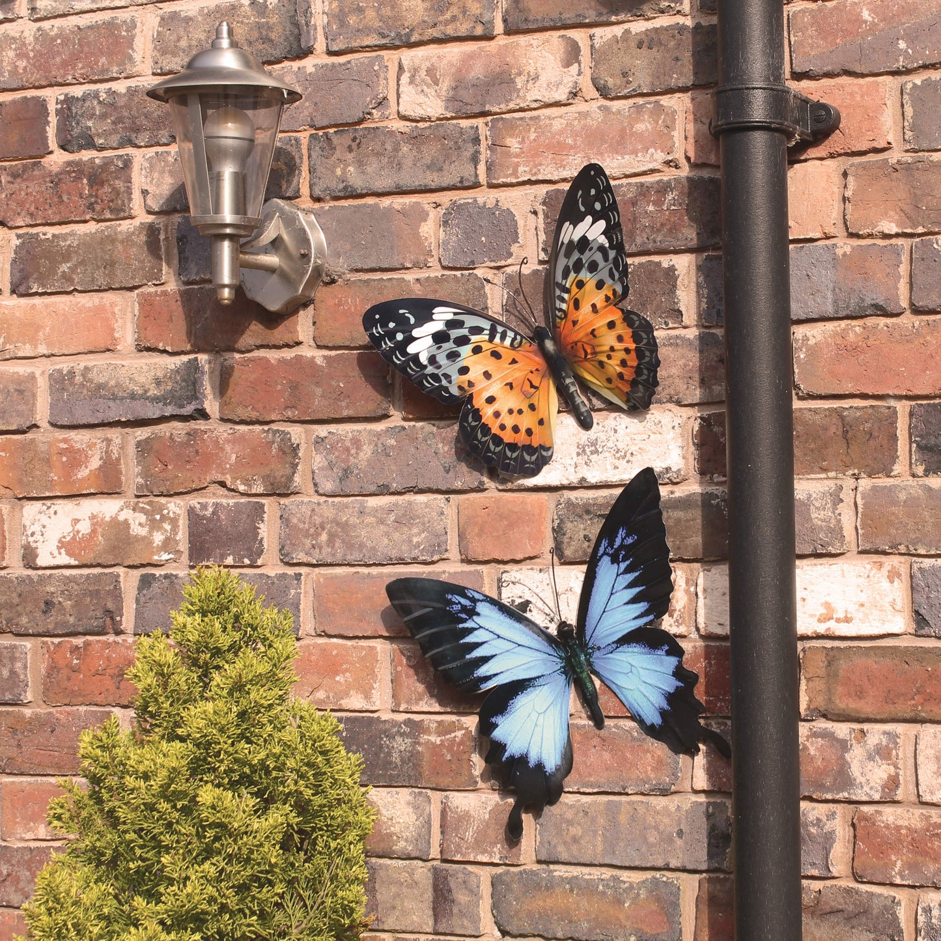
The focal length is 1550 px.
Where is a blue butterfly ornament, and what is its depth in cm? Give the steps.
Location: (566, 654)
Edges: (462, 691), (671, 592)
Size in pixels = sqrt((671 - 462)**2 + (691 - 592)**2) = 231 px
True size ~ 24.2 cm
Depth = focal length * true size / size in pixels = 1550 * 24.2 / 231 = 162.4 cm
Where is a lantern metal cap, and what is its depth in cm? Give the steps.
Location: (222, 72)
Edges: (147, 89), (295, 89)
Size in pixels = 295 - 147 = 148 px
True size ~ 14.9 cm
Depth = focal length * true size / size in pixels = 1550 * 14.9 / 148 = 156.0 cm
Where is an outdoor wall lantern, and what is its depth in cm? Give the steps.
Location: (240, 176)
Edges: (206, 49), (279, 312)
Size in pixels = sqrt((279 - 206)**2 + (312 - 49)**2) = 273 px
True size ~ 28.0 cm
Depth = focal length * true size / size in pixels = 1550 * 28.0 / 273 = 159.0 cm
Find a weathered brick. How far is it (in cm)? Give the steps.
Location: (568, 139)
Edges: (486, 158), (674, 132)
Size in pixels = sqrt((674 - 486)**2 + (158 - 132)**2) = 190 px
True size ~ 20.4 cm
Depth = focal length * true size / size in pixels = 1550 * 20.4 / 190 = 166.4 cm
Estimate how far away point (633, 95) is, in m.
1.645
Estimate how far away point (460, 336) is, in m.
1.632
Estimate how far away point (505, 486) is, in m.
1.666
